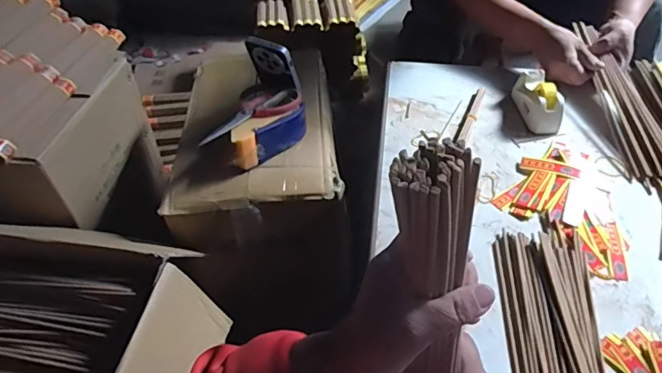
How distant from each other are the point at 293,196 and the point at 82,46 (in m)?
0.491

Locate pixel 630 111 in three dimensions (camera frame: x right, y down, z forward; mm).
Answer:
(500, -124, 756)

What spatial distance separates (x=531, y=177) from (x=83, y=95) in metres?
0.755

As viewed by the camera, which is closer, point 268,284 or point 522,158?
point 522,158

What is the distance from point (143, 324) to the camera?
605 mm

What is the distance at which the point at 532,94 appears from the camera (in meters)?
0.780

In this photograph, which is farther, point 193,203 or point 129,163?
point 129,163

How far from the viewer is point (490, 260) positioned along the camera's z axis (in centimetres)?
61.1

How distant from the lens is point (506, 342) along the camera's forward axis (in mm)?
536

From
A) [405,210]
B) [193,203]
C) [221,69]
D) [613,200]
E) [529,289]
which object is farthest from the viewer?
[221,69]

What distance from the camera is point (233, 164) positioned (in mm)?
772

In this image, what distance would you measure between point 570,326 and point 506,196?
20.7cm

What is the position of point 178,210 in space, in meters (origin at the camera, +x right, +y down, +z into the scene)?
(-0.224, 0.035, 0.753)

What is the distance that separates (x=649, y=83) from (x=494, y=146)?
0.349 metres

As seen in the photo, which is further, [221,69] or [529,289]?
[221,69]

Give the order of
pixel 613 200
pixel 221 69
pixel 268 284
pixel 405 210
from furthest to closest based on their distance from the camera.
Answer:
pixel 221 69
pixel 268 284
pixel 613 200
pixel 405 210

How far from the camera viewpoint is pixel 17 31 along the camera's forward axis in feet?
2.839

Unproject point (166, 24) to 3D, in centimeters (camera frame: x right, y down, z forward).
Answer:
(-55.7, -55.9, 172.9)

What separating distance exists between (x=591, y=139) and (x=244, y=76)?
2.046ft

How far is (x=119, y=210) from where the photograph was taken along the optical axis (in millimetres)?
1042

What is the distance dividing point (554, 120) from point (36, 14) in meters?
0.908

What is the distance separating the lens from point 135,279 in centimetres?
67.6

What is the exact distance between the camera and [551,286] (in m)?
0.571
